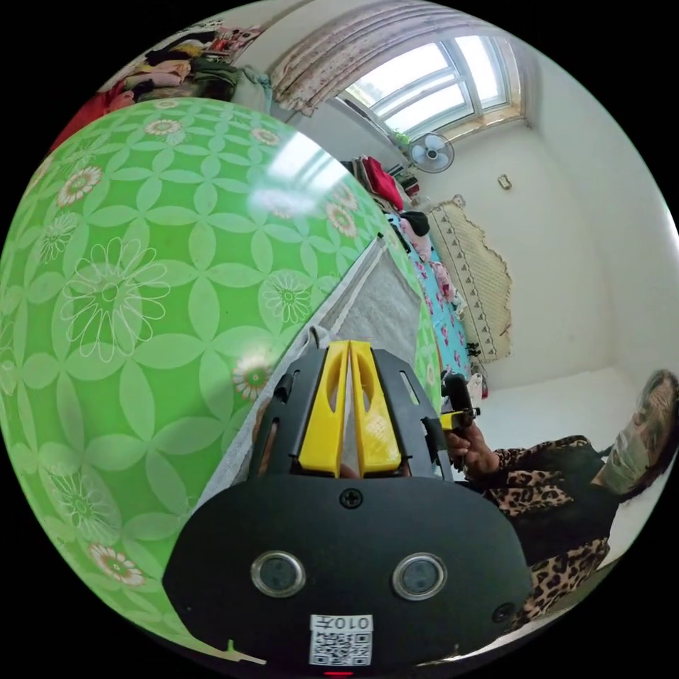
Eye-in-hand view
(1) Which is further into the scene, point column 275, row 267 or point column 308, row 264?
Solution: Point column 308, row 264.
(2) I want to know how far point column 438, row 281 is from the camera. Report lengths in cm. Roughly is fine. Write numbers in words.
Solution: Two hundred twenty-eight centimetres.
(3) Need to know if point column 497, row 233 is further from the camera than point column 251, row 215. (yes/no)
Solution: Yes.
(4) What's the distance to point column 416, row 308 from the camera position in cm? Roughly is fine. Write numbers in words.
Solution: Sixty-seven centimetres.
